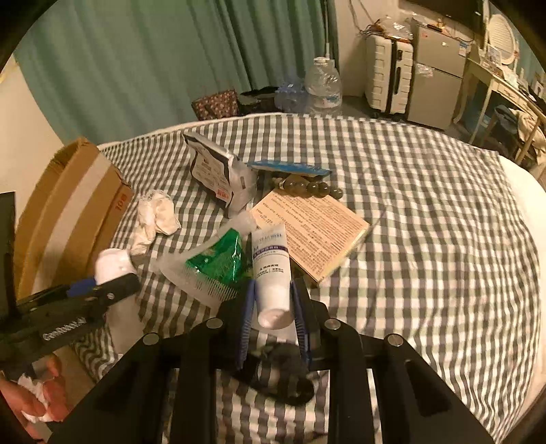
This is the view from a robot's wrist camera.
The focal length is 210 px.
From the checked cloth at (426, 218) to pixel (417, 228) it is 0.020 m.
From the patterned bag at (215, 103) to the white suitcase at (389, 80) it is 1.229 m.
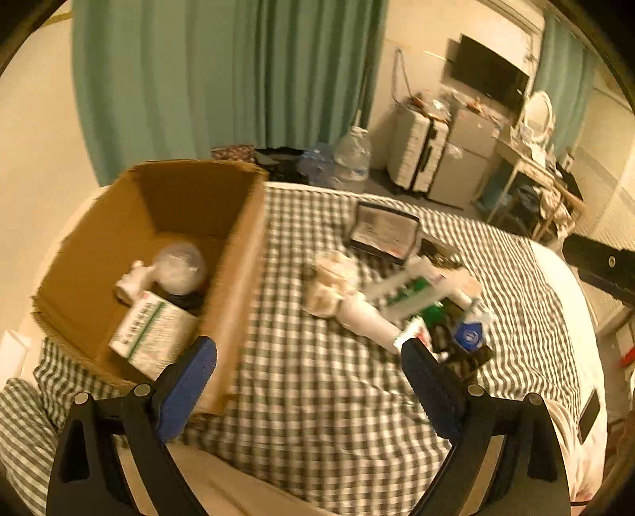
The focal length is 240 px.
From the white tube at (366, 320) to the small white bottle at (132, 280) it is 0.320 m.
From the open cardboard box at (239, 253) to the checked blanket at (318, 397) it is 0.179 m.
